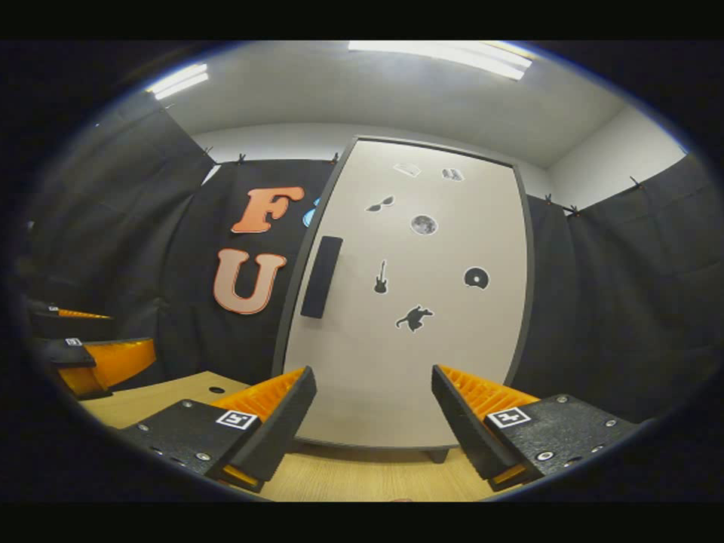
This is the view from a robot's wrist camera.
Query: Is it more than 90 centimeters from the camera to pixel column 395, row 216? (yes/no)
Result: No
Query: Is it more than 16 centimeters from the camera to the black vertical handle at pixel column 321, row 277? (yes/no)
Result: Yes
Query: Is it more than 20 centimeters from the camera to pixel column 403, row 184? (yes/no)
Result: Yes
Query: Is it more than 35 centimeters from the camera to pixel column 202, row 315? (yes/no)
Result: Yes
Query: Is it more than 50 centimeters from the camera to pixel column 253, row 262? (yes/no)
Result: Yes
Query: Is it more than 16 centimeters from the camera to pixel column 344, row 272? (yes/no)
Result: Yes
